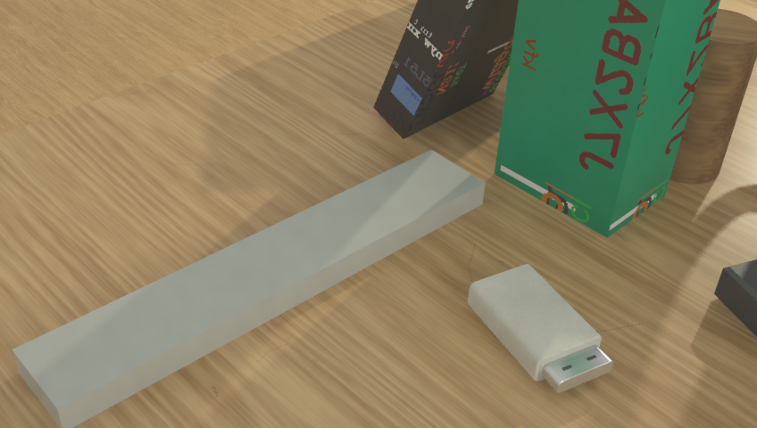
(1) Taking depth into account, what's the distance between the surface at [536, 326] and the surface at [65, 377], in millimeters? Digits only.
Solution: 145
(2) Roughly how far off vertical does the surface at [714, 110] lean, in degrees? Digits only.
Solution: 0
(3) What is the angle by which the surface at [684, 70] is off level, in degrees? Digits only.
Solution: 90
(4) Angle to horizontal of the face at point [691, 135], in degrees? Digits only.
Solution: 90
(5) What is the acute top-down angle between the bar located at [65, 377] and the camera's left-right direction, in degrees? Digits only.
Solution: 42
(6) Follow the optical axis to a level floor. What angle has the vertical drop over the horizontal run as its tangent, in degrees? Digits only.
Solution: 37
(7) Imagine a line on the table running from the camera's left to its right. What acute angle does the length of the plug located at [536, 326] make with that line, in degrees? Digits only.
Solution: 62
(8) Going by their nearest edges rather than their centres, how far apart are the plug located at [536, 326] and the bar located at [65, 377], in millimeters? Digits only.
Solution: 37
